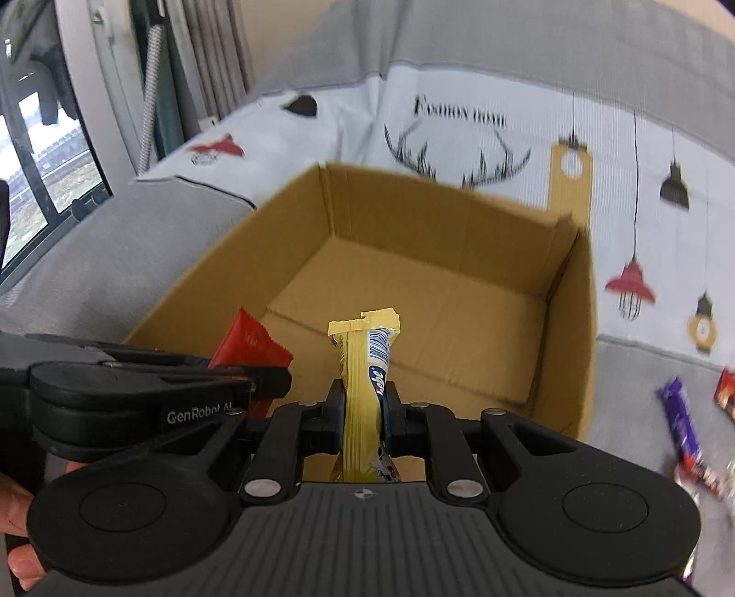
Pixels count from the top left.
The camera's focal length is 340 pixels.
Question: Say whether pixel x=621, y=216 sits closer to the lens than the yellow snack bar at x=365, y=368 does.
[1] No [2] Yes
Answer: 1

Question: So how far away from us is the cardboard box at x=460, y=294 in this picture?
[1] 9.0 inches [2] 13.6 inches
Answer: 2

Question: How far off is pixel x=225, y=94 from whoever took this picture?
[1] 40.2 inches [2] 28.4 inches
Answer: 2

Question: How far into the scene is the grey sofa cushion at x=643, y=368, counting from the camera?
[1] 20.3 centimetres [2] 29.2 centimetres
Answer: 2

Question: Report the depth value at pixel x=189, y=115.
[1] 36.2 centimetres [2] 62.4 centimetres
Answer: 2

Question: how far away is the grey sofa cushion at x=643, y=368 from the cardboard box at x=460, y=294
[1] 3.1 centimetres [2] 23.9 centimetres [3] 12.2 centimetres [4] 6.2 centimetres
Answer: 2

